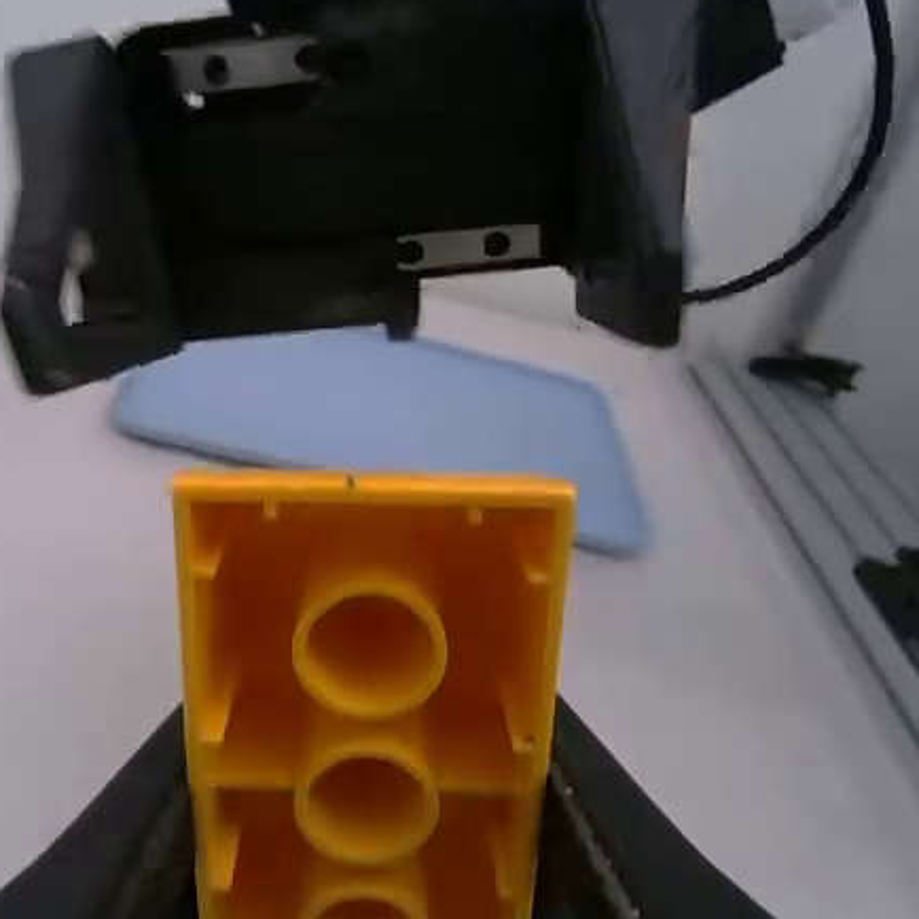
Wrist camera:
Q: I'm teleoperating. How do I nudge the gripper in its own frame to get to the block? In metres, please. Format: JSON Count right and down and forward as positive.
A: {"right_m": 0.001, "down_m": -0.019, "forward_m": -0.015}
